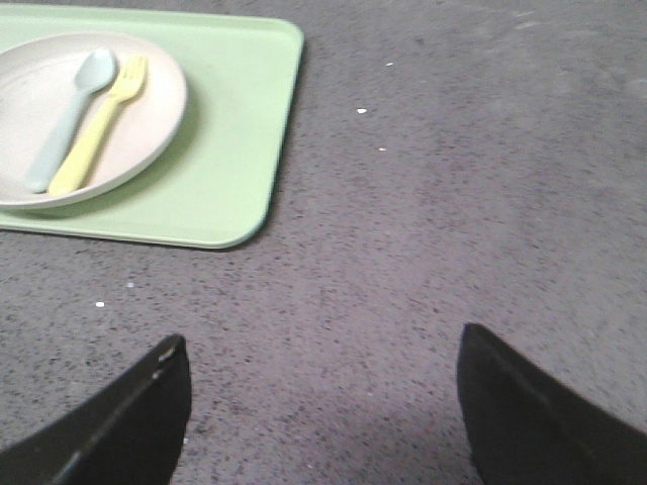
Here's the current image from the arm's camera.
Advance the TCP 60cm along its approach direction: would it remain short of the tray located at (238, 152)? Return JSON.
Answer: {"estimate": false}
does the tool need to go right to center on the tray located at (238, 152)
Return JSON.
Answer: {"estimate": false}
